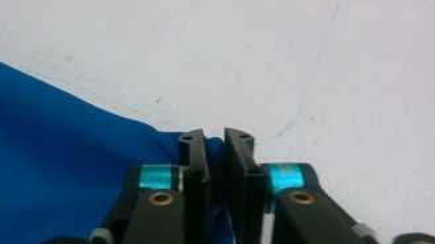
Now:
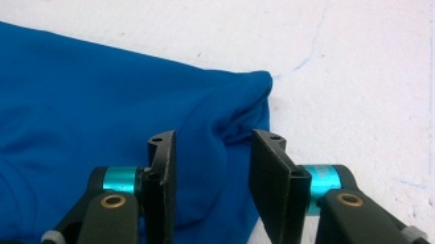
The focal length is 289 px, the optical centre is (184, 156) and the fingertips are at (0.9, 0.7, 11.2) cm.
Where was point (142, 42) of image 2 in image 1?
[89, 73]
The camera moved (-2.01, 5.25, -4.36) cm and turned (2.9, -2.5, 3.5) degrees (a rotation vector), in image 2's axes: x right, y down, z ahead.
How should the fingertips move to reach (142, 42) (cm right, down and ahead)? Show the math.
In image 1: (89, 73)
Lens distortion: small
Without the rotation = (89, 73) rotated by (-2.9, 2.5, -3.5) degrees = (100, 95)
Parallax in y = 95 − 42 = 53 px
Pixels from centre = 95 − 156 = -61 px
Depth = (focal length × move down − pixels from centre × move ahead) / parallax = (289 × 5.25 − (-61) × (-4.36)) / 53 = (1517.25 − 265.96) / 53 = 1251.29 / 53 = 23.6 cm
Right of the camera = (x − centre x) × depth / focal length = (142 − 184) × 23.6 / 289 = -3.4 cm
Down from the camera = (y − centre y) × depth / focal length = (42 − 156) × 23.6 / 289 = -9.3 cm
From the fingertips = (right, down, depth) − fingertips = (-3.4, -9.3, 23.6) − (0.9, 0.7, 11.2) = (-4.3, -10.0, 12.4) cm
If I closed now, would that point be between the fingertips? no
